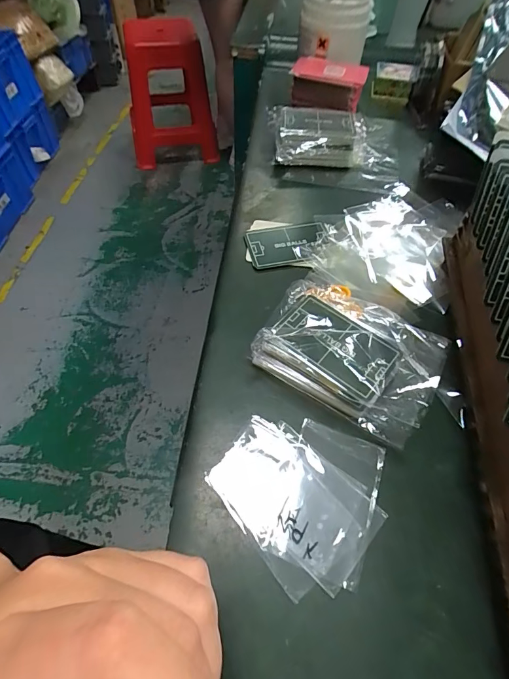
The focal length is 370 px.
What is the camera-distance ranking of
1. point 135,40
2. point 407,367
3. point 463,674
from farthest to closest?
1. point 135,40
2. point 407,367
3. point 463,674

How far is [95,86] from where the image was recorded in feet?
7.624

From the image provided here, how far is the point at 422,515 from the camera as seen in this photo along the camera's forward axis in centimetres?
23.2

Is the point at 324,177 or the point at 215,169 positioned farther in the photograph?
the point at 215,169

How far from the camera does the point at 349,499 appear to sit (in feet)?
0.775

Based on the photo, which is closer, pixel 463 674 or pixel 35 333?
pixel 463 674

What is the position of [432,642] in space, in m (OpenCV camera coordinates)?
(0.094, 0.160, 0.197)

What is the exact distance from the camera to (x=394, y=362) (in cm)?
26.3

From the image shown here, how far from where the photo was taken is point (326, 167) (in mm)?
442

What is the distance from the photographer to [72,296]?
132.7cm

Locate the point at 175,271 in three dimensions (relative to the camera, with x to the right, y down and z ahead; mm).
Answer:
(-300, -258, 1408)

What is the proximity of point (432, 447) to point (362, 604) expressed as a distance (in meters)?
0.108

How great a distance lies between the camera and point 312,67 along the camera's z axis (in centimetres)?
49.4

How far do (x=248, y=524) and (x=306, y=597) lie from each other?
49 mm

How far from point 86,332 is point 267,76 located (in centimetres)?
93.4

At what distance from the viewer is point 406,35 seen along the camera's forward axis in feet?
2.143

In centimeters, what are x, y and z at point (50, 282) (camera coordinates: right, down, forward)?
(-74.2, -20.8, 135.9)

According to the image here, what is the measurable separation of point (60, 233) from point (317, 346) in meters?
1.661

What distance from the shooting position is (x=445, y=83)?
50.7 centimetres

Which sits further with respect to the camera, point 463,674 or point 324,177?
point 324,177

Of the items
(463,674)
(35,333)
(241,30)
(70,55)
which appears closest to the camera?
(463,674)

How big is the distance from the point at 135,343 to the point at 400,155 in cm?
96.2

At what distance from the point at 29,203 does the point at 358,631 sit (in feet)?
6.385
